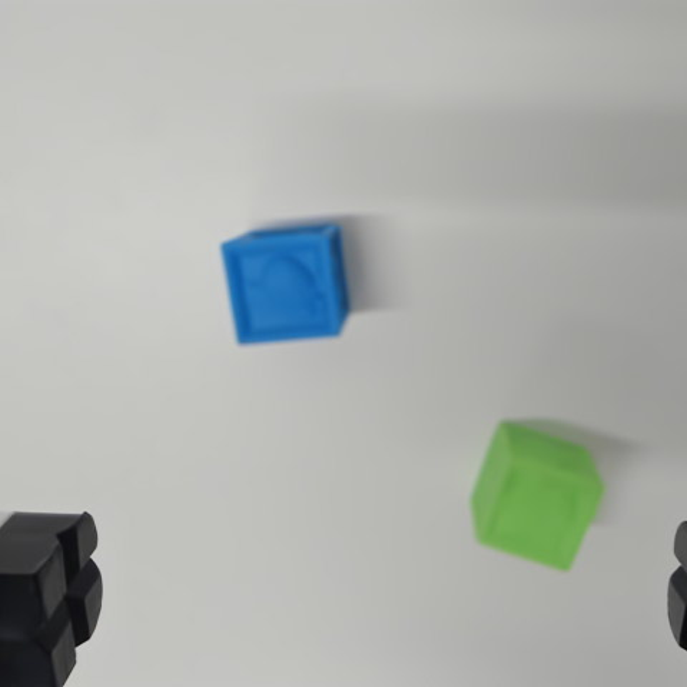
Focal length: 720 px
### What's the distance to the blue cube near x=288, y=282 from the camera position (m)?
I'd estimate 0.369 meters.

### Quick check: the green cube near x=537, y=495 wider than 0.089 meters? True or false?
False.

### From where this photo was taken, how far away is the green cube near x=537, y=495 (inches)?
Approximately 15.3 inches.

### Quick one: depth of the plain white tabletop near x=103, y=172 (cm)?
Somewhere near 40.7 centimeters.

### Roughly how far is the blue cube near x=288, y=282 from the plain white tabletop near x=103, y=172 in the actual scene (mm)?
That's roughly 132 millimeters.

